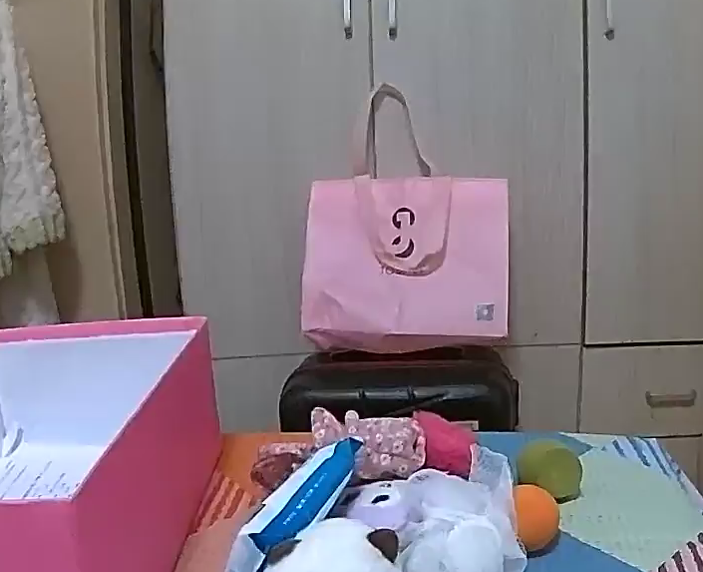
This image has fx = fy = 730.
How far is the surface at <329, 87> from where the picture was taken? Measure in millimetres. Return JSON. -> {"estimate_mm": 1214}
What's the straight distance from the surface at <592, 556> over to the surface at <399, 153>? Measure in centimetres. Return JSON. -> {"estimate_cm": 90.6}
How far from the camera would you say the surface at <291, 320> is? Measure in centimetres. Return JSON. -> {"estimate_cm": 130.1}
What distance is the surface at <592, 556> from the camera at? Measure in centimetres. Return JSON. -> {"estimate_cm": 40.8}
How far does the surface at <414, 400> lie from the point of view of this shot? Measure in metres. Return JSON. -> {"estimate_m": 1.076}
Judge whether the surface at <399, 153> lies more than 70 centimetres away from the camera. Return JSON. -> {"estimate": true}
